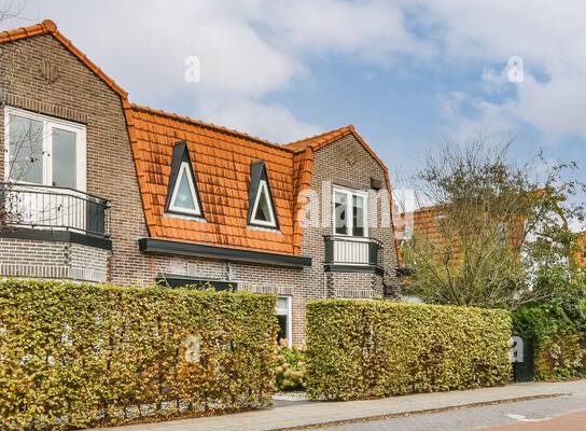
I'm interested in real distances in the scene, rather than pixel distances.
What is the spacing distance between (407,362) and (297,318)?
476 centimetres

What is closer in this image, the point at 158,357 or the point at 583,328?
the point at 158,357

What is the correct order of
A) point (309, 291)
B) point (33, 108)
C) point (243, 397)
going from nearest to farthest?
point (243, 397)
point (33, 108)
point (309, 291)

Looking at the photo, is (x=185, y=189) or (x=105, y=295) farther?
(x=185, y=189)

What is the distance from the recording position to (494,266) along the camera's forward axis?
920 inches

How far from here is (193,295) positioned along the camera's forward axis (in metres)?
14.4

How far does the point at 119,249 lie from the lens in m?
18.8

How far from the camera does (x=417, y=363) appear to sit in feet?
61.5

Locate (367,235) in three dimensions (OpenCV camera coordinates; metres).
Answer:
(2.45, 0.66, 25.06)

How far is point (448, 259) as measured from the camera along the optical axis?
79.1ft

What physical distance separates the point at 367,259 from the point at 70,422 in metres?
13.6

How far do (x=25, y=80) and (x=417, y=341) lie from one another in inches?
422

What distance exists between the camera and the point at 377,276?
80.8ft

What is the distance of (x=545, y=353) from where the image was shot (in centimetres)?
2463

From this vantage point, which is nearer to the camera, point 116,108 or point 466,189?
point 116,108

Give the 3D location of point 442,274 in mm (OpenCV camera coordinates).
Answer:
(4588, 1810, 23530)

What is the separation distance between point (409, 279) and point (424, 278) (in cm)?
171

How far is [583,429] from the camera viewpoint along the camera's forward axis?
1337 centimetres

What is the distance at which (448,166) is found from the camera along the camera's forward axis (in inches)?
996

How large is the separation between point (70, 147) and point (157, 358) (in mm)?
6883

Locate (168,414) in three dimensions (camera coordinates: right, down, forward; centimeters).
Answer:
(-217, 351, 1375)

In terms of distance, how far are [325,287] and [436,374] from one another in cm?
503

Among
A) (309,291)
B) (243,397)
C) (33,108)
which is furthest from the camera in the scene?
(309,291)
